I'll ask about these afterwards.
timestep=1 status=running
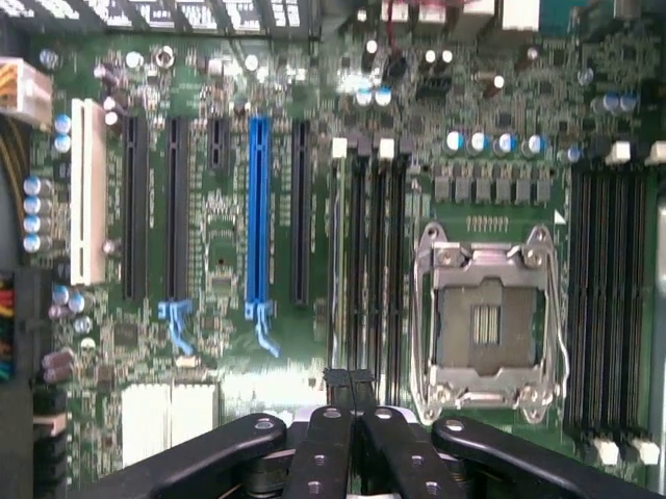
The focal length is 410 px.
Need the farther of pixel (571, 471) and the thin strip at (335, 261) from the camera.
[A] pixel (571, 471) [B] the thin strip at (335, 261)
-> [B] the thin strip at (335, 261)
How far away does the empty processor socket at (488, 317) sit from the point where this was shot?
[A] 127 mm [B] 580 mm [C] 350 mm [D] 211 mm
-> [D] 211 mm
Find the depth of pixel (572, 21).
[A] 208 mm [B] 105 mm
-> [A] 208 mm
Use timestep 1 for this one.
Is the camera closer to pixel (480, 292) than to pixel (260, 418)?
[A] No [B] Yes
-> [A] No
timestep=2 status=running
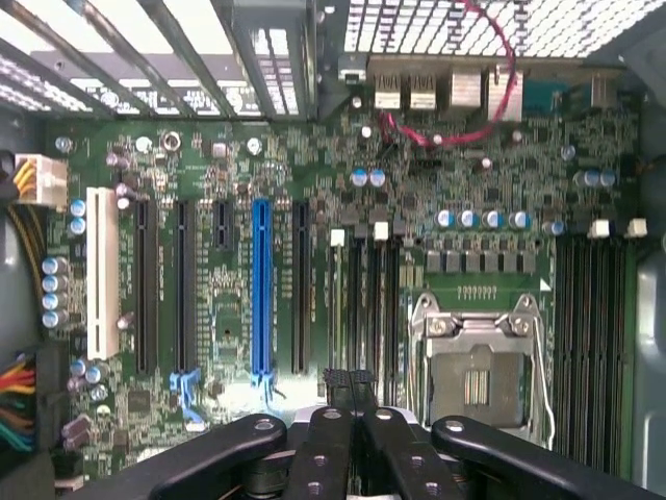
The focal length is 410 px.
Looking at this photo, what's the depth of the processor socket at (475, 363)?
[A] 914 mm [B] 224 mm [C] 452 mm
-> [B] 224 mm
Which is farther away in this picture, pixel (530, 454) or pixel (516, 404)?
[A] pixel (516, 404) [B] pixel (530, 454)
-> [A] pixel (516, 404)
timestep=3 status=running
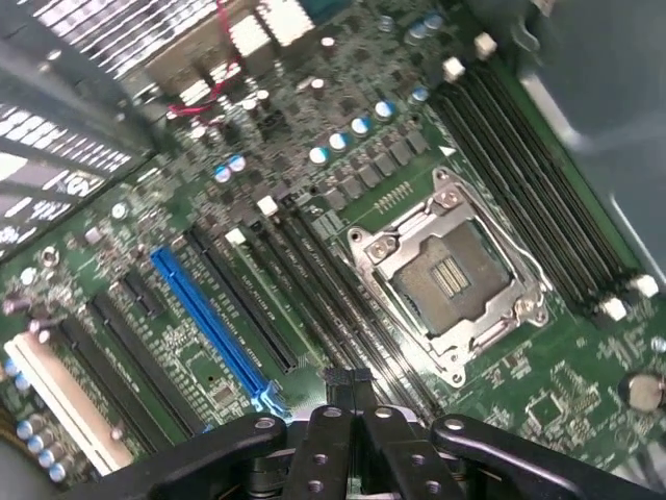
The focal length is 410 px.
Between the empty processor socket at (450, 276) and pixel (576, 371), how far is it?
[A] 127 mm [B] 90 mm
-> [B] 90 mm
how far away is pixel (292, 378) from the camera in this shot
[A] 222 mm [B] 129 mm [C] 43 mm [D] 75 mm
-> [A] 222 mm
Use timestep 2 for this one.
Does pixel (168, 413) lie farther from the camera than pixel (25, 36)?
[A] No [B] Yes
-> [B] Yes
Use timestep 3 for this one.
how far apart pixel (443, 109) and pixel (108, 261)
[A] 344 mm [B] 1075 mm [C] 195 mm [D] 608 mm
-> [C] 195 mm
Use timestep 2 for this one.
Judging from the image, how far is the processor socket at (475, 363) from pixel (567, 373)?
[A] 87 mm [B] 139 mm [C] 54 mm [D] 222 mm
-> [C] 54 mm
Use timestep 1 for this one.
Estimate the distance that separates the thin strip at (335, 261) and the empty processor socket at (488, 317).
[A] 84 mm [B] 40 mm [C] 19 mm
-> [A] 84 mm
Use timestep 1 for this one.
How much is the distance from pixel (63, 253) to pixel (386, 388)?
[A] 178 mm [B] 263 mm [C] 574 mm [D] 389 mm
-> [A] 178 mm
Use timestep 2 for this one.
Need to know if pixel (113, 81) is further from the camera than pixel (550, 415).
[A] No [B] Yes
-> [A] No
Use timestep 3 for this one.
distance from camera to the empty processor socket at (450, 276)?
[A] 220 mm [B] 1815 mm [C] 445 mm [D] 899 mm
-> [A] 220 mm
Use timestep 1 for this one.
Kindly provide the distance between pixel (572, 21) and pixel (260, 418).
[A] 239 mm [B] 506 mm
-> [A] 239 mm
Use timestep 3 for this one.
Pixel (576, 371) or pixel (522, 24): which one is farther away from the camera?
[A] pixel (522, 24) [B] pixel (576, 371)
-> [B] pixel (576, 371)
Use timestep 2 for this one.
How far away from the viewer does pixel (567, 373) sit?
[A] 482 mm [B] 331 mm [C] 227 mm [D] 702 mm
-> [C] 227 mm
